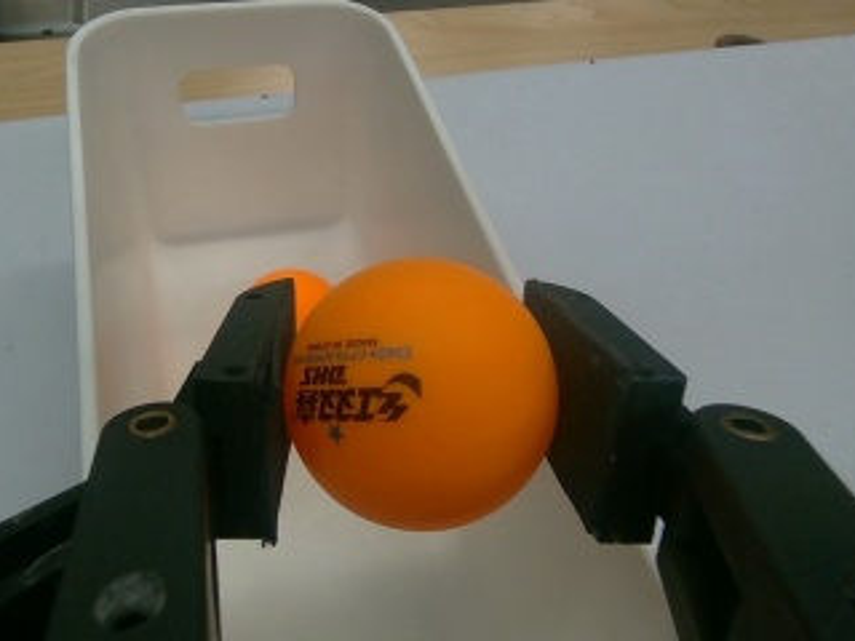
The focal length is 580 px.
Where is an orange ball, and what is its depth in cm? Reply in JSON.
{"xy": [423, 383], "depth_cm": 8.0}
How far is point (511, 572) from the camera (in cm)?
16.1
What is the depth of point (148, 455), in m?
0.067
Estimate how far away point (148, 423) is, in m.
0.075
